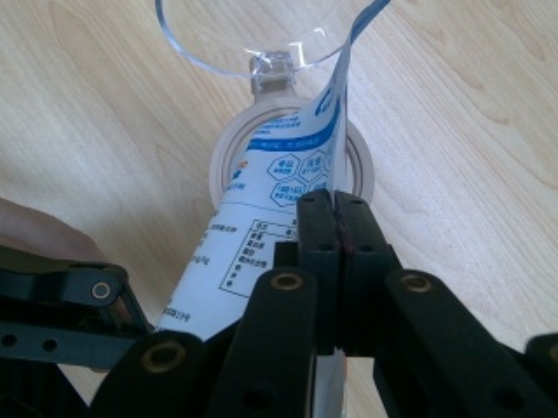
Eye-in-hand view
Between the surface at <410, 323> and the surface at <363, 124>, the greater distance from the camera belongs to the surface at <363, 124>.
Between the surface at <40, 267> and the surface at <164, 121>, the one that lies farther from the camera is the surface at <164, 121>.
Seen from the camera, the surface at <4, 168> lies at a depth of 26.5 cm.
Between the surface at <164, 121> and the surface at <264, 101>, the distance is 11.7 cm.
